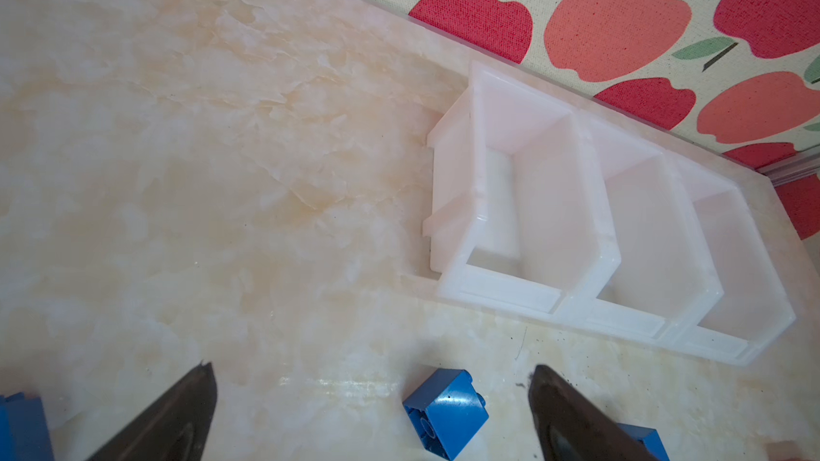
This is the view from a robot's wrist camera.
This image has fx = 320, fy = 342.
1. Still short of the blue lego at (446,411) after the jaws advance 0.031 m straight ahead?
yes
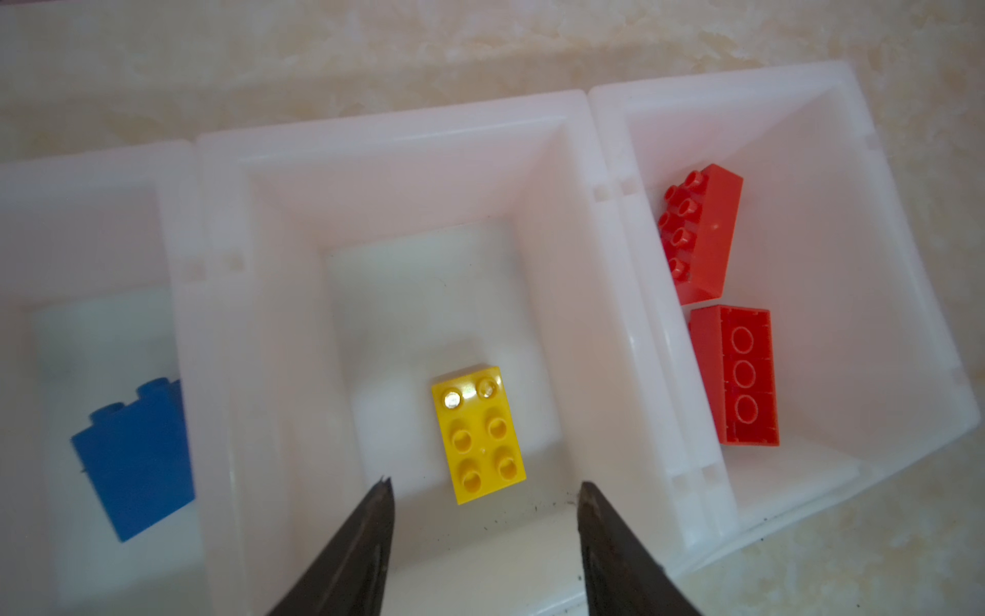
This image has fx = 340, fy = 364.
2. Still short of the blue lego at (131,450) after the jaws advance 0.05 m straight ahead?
no
